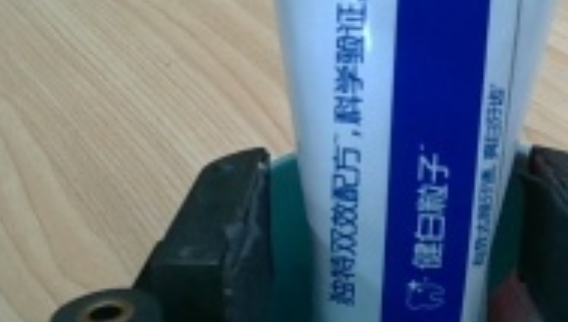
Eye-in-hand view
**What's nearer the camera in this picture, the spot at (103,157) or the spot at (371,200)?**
The spot at (371,200).

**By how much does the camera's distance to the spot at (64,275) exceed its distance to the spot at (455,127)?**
16.7 centimetres.

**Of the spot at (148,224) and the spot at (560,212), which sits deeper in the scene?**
The spot at (148,224).

